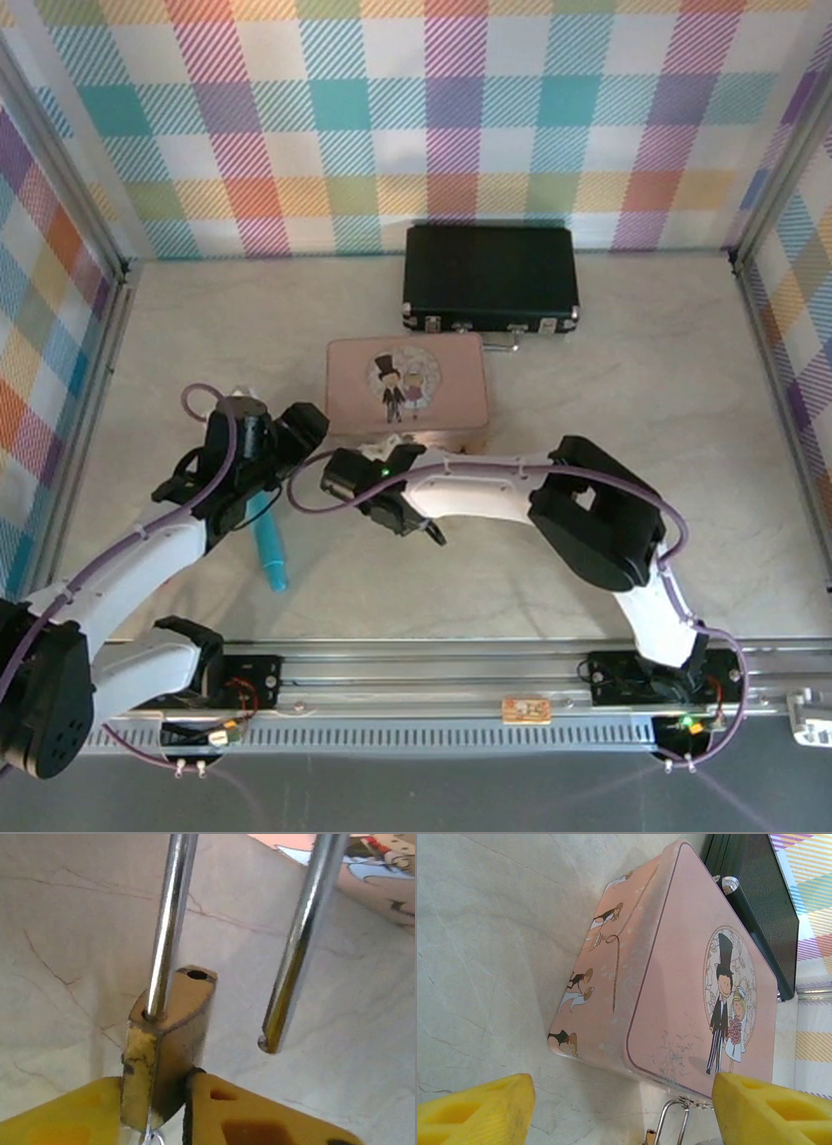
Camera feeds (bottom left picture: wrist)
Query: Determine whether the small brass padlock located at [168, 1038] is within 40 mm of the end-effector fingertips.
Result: yes
